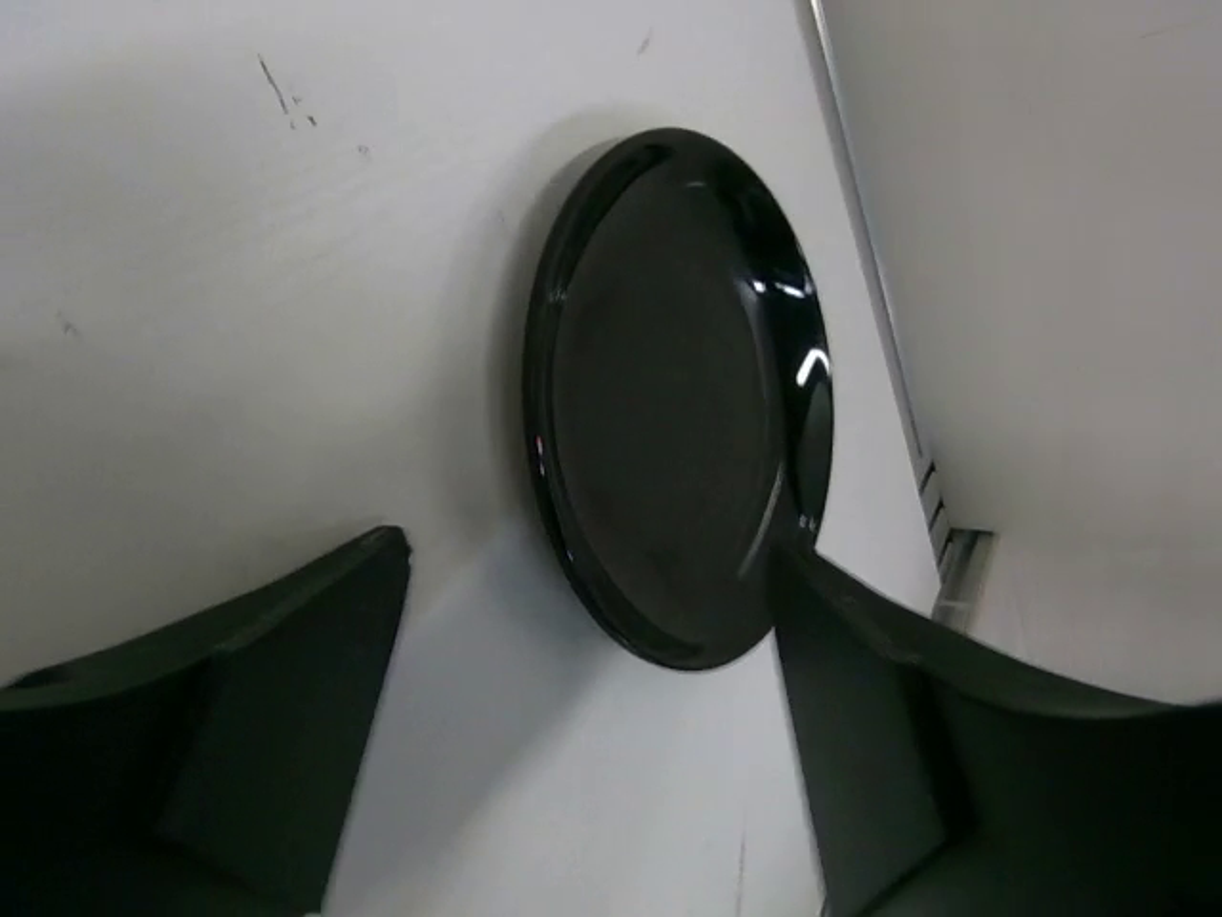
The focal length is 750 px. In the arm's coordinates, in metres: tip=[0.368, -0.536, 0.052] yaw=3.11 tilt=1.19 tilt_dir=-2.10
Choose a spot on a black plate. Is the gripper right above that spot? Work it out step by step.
Black plate: at (676, 373)
Where the gripper would land: (482, 544)
Error right in the picture ~ 0.067 m
Error up in the picture ~ 0.048 m
Picture right, in the arm's axes = (cos(yaw), sin(yaw)) = (cos(3.11), sin(3.11)) = (-1.000, 0.032)
Picture up, in the arm's axes = (-sin(yaw), cos(yaw)) = (-0.032, -1.000)
Move = error right * picture right + error up * picture up = 0.067 * (-1.000, 0.032) + 0.048 * (-0.032, -1.000) = (-0.069, -0.046) m
Goal = tip + move = (0.368, -0.536) + (-0.069, -0.046) = (0.299, -0.582) m
Length of the move = sqrt((-0.069)**2 + (-0.046)**2) = 0.083 m
Lined up (within 0.02 m)? 0.083 >= 0.02, so no
